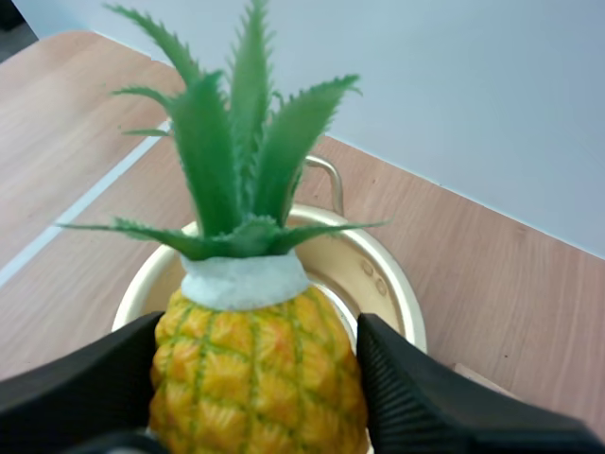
**Question:** farther from camera: the yellow pineapple near (255, 364) than the pot near (388, 284)?
**Answer:** No.

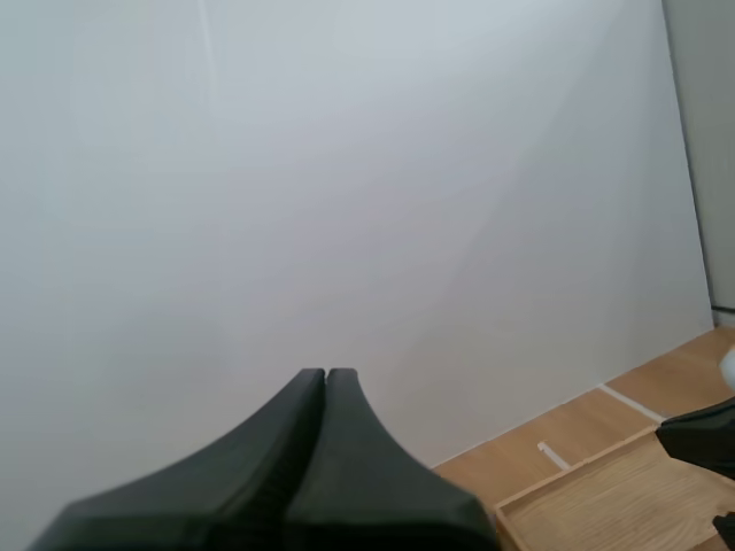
**Question:** farther from camera: the point at (134, 424) than the point at (710, 366)?
**Answer:** No.

